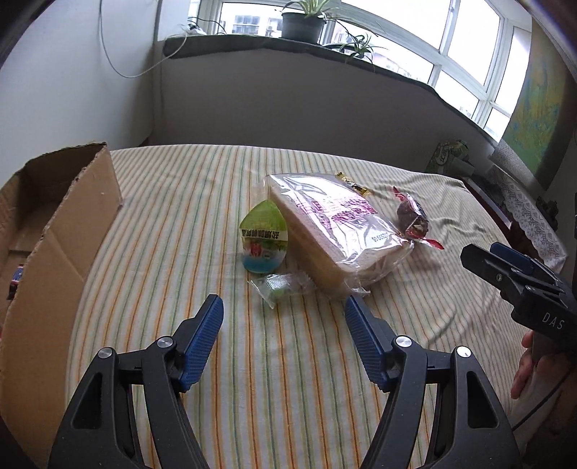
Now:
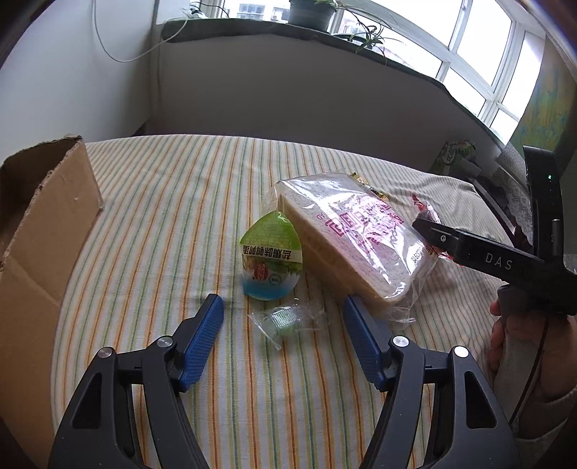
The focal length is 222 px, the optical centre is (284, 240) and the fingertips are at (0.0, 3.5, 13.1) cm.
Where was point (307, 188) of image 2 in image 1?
[292, 182]
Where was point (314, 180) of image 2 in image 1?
[300, 177]
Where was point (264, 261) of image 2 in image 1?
[257, 241]
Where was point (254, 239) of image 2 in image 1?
[249, 223]
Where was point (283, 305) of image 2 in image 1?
[276, 273]
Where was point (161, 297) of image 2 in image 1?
[175, 271]
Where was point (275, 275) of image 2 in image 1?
[267, 251]
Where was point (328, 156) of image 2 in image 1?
[318, 159]
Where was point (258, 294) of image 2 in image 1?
[254, 268]
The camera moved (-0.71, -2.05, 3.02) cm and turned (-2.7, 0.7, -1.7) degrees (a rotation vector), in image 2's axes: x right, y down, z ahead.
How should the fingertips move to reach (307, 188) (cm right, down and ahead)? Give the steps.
Match in image 1: (292, 182)
Lens distortion: small
Corrected for the turn = (292, 182) rotated by (2.7, -0.7, 1.7) degrees = (291, 171)
Shift in y = 171 - 188 = -17 px
Pixels from centre = 171 - 240 = -69 px
Depth = (focal length · move down - pixels from centre · move ahead) / shift = (222 · (-2.05) - (-69) · 3.02) / (-17) = (-455.1 - (-208.38)) / (-17) = -246.72 / (-17) = 14.5 cm
Right of the camera = (x - centre x) · depth / focal length = (307 - 284) · 14.5 / 222 = 1.5 cm
Down from the camera = (y - centre y) · depth / focal length = (188 - 240) · 14.5 / 222 = -3.4 cm
From the fingertips = (right, down, depth) - fingertips = (1.5, -3.4, 14.5) - (0.0, 3.5, 13.1) = (1.5, -6.9, 1.4) cm
Between the fingers? no
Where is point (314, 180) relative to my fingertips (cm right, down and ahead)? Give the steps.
Match in image 1: (300, 177)
Lens distortion: small
Corrected for the turn = (300, 177) rotated by (2.7, -0.7, 1.7) degrees = (300, 166)
Shift in x = 300 - 314 = -14 px
Pixels from centre = 300 - 284 = 16 px
Depth = (focal length · move right - pixels from centre · move ahead) / shift = (222 · (-0.71) - 16 · 3.02) / (-14) = (-157.62 - 48.32) / (-14) = -205.94 / (-14) = 14.7 cm
Right of the camera ≈ 2.1 cm
Down from the camera ≈ -4.1 cm
From the fingertips = (right, down, depth) - fingertips = (2.1, -4.1, 14.7) - (0.0, 3.5, 13.1) = (2.1, -7.6, 1.6) cm
Between the fingers? no
